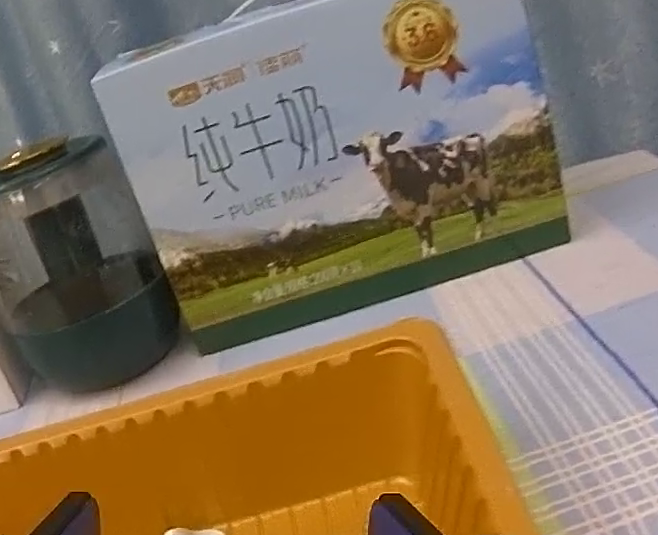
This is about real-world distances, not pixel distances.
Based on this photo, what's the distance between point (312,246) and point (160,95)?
Looks like 137 mm.
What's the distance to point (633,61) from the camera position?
The camera is 637 mm from point (633,61).
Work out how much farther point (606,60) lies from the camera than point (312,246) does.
by 154 mm
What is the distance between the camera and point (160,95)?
About 443 mm from the camera.
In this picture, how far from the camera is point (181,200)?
Estimated at 467 mm.
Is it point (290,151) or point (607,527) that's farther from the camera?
point (290,151)
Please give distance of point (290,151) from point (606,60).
It's about 355 mm.
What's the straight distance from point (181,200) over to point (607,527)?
Estimated: 316 mm.
